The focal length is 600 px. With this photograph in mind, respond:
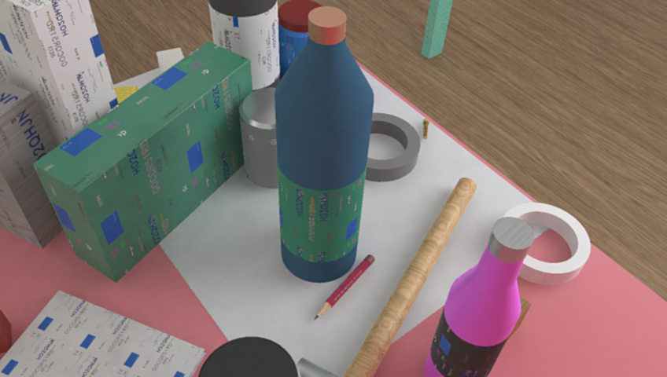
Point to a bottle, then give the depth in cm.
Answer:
(481,306), 47.8 cm

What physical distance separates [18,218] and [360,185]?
0.381 meters

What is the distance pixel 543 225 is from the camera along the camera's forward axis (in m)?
0.743

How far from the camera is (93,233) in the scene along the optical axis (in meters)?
0.601

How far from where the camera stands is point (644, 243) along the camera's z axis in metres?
1.753

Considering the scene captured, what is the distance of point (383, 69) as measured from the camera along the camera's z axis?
2.266 m

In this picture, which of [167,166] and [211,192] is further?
[211,192]

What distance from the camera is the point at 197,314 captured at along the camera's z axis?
25.30 inches

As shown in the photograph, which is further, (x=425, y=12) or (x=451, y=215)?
(x=425, y=12)

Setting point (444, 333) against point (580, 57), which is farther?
point (580, 57)

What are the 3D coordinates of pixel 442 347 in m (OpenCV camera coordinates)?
(0.098, 0.143, 0.541)

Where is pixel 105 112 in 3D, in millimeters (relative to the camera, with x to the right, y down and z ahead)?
(-241, -80, 635)

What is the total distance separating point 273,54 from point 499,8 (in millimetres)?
2034

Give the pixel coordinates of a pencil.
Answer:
(346, 284)

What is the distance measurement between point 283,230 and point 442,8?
1738 mm

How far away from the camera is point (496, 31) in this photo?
8.095 feet

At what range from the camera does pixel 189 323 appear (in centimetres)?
63.5

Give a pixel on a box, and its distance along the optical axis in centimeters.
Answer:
[149, 160], 62.0 centimeters

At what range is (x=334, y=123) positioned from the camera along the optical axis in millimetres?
502

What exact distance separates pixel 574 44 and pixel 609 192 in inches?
31.90
